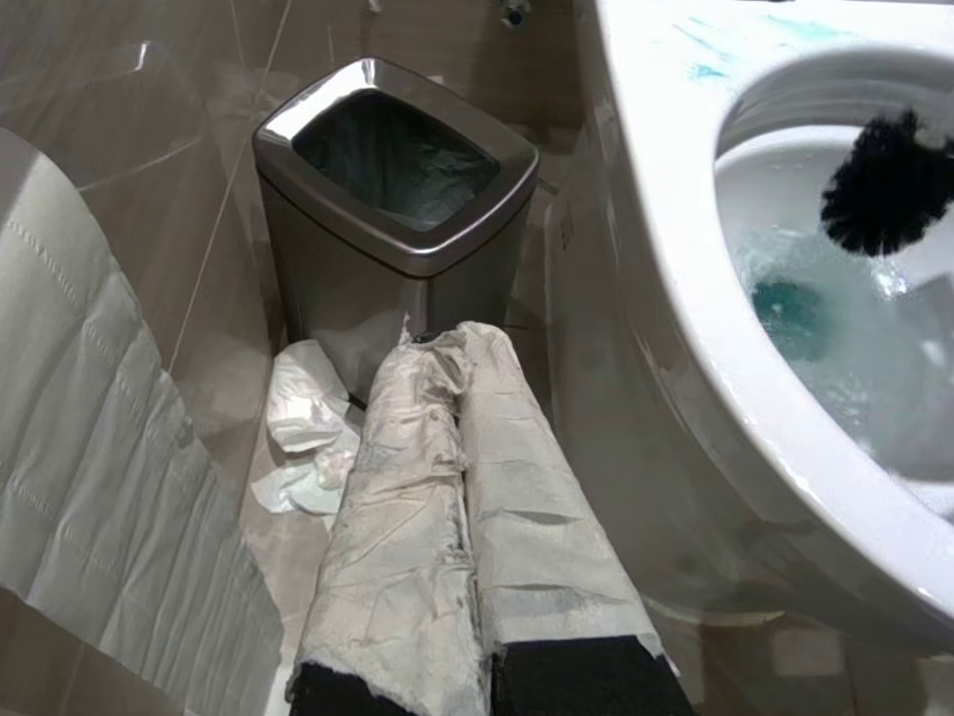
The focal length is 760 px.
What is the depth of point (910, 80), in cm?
54.6
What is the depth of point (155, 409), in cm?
28.1
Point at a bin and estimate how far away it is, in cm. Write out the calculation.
Location: (395, 172)
Endpoints: (277, 277), (523, 137)
Span in the image = √((523 − 277)² + (277 − 137)²) = 283 px
Physical span ≈ 27.5 cm
Distance from the camera = focal length × physical span / span in the image = 760 × 27.5 / 283 = 73.9 cm
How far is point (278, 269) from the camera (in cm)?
77.2
